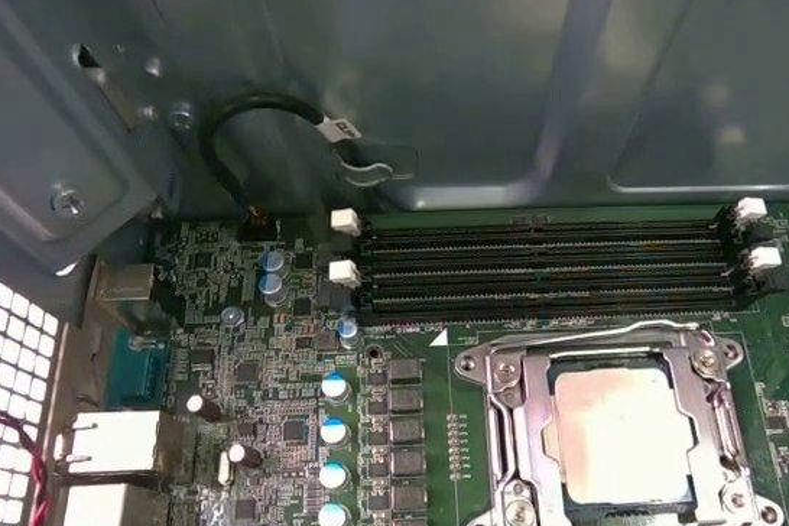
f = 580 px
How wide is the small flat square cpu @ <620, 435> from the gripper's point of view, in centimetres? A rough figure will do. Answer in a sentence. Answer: The small flat square cpu @ <620, 435> is approximately 4 centimetres in width.
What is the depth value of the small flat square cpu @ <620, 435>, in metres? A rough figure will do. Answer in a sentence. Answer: The depth of the small flat square cpu @ <620, 435> is 0.18 metres.
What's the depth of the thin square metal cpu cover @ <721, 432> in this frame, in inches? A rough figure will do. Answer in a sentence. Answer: The camera sees the thin square metal cpu cover @ <721, 432> at a depth of 7 inches.
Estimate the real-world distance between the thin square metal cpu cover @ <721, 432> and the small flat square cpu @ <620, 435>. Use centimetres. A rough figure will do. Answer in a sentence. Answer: The actual distance between the thin square metal cpu cover @ <721, 432> and the small flat square cpu @ <620, 435> is close to 4 centimetres.
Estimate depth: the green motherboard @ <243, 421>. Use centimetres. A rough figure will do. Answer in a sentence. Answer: Measured from the camera, the green motherboard @ <243, 421> is 19 centimetres away.
